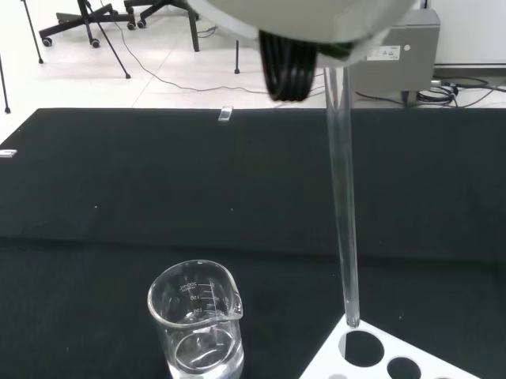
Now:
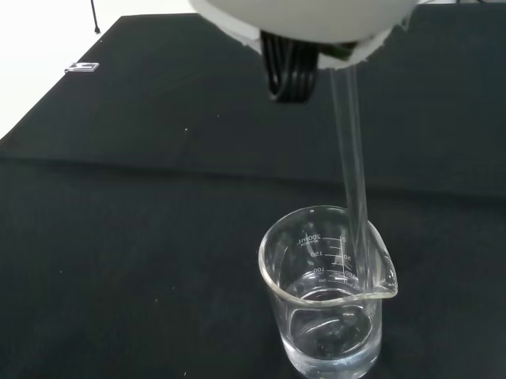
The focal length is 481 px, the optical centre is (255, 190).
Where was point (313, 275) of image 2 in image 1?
[194, 315]
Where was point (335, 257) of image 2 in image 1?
[209, 299]
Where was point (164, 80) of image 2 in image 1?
[78, 165]
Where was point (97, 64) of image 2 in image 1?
[15, 151]
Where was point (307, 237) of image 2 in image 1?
[187, 284]
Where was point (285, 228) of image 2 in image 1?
[167, 278]
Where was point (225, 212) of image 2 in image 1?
[129, 273]
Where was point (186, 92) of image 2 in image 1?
[98, 175]
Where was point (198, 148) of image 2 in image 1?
[107, 222]
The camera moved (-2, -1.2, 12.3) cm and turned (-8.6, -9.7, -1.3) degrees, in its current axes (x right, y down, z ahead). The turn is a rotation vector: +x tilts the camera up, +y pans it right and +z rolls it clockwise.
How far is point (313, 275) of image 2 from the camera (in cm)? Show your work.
Match in image 1: (194, 315)
Lens distortion: small
Corrected for the turn = (194, 315) rotated by (8.6, 9.7, 1.3) degrees = (275, 239)
Parallax in x = 275 - 313 = -38 px
Pixels from centre = 275 - 255 = 20 px
Depth = (focal length × move right - pixels from centre × move ahead) / parallax = (481 × (-2) - 20 × 12.3) / (-38) = (-962 - 246) / (-38) = -1208 / (-38) = 31.8 cm
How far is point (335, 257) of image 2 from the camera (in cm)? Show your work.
Match in image 1: (209, 299)
Lens distortion: small
Corrected for the turn = (209, 299) rotated by (8.6, 9.7, 1.3) degrees = (289, 225)
Parallax in x = 289 - 335 = -46 px
Pixels from centre = 289 - 255 = 34 px
Depth = (focal length × move right - pixels from centre × move ahead) / parallax = (481 × (-2) - 34 × 12.3) / (-46) = (-962 - 418.2) / (-46) = -1380.2 / (-46) = 30.0 cm
